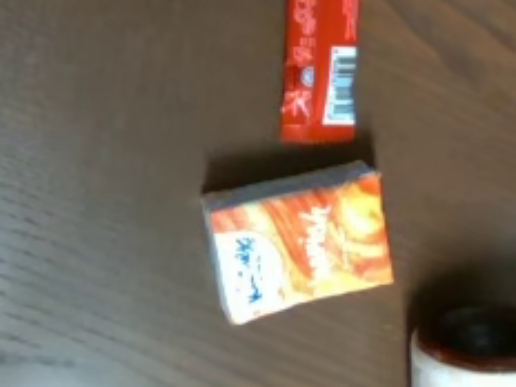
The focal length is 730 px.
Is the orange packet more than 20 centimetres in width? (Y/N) N
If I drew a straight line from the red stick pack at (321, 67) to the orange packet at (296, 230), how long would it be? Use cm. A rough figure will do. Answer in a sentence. distance from the red stick pack at (321, 67) to the orange packet at (296, 230) is roughly 7 centimetres
